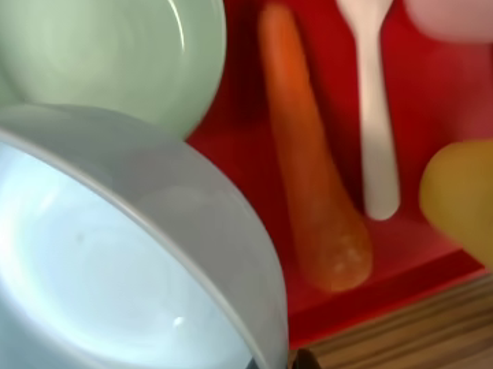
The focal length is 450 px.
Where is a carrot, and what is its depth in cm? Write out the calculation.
Pixel: (332, 235)
Opposite edges: (285, 7), (341, 289)
Size in pixels = sqrt((341 - 285)^2 + (289 - 7)^2) = 288 px
Actual size: about 14.4 cm
Depth = focal length * actual size / size in pixels = 450 * 14.4 / 288 = 22.5 cm
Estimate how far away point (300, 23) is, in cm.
22.9
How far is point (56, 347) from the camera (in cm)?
13.1
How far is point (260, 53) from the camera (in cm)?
22.7
